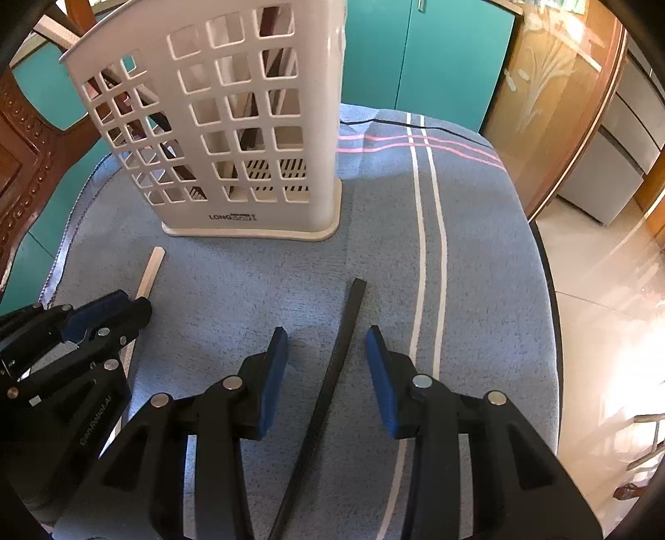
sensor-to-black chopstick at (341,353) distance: 12 cm.
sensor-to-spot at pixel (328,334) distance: 13 cm.
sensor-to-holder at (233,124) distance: 9 cm.
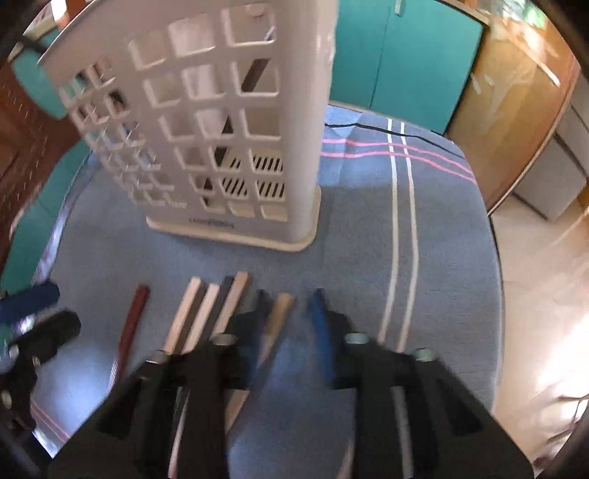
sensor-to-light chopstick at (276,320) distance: 12 cm.
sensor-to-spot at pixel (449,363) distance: 9 cm.
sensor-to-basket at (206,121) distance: 7 cm.
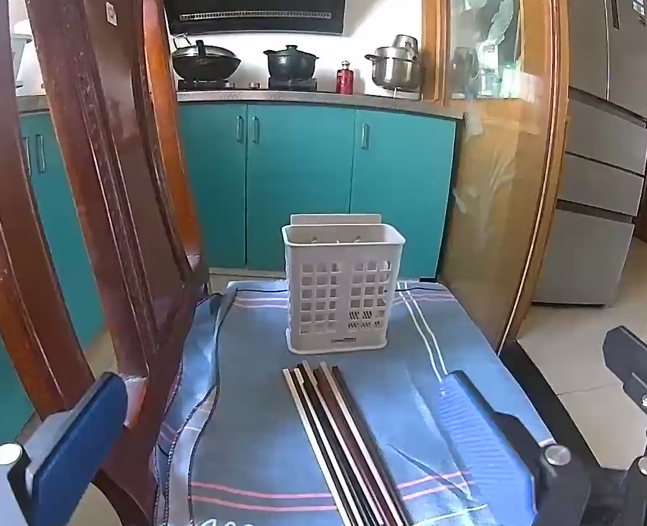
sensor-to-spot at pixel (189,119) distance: 135 cm.
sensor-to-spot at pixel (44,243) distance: 16 cm.
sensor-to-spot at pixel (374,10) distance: 166 cm.
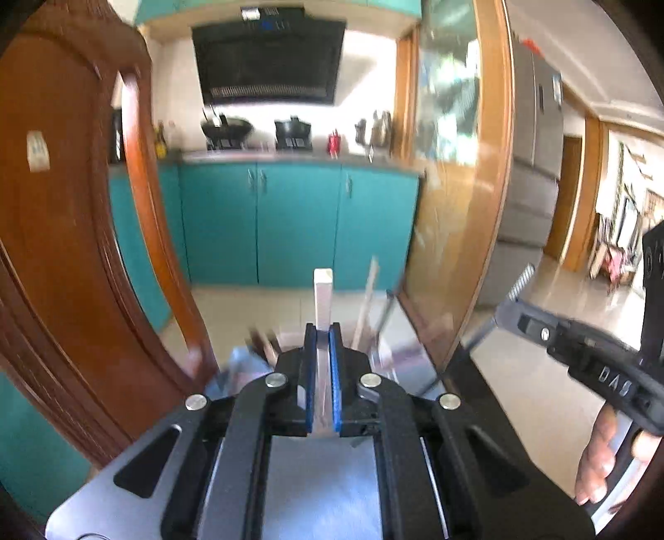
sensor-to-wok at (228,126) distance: 114 cm.
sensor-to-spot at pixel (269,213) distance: 125 cm.
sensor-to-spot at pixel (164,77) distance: 119 cm.
